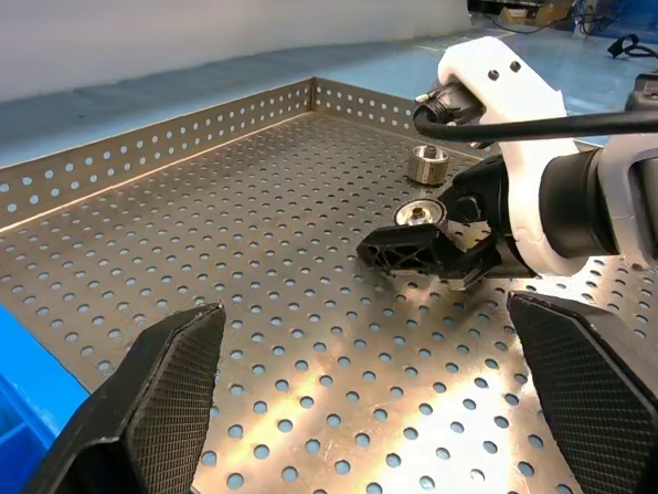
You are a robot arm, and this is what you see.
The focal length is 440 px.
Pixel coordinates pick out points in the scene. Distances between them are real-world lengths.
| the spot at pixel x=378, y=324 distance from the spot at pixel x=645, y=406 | 177 mm |
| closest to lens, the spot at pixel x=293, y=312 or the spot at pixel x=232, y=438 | the spot at pixel x=232, y=438 |
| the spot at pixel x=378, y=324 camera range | 236 mm |
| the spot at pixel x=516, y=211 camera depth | 196 mm |
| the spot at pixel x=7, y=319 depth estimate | 146 mm |
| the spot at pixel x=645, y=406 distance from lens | 61 mm |
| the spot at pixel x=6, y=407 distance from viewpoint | 152 mm |
